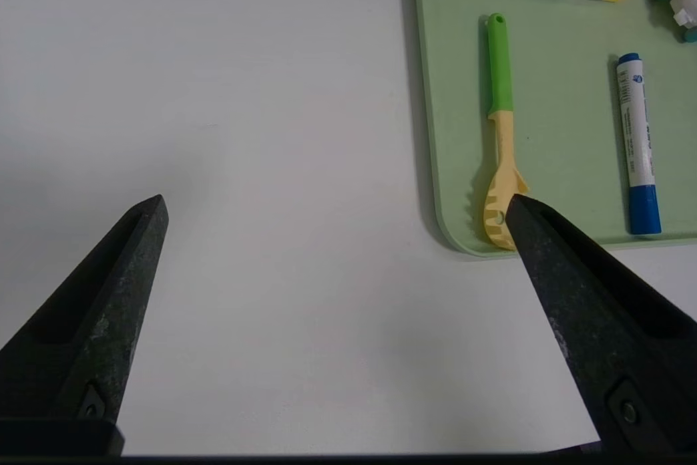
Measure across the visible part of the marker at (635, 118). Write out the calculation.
True size ≈ 14.2 cm
Edge pixels: (630, 53), (645, 234)
Size in pixels = √((645 − 630)² + (234 − 53)²) = 182 px
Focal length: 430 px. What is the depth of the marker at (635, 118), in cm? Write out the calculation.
Distance = focal length × true size ÷ size in pixels = 430 × 14.2 ÷ 182 = 33.5 cm
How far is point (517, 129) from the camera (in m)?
0.322
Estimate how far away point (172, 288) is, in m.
0.257
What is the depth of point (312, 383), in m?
0.271
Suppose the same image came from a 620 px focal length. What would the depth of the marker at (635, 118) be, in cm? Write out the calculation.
Distance = focal length × true size ÷ size in pixels = 620 × 14.2 ÷ 182 = 48.4 cm
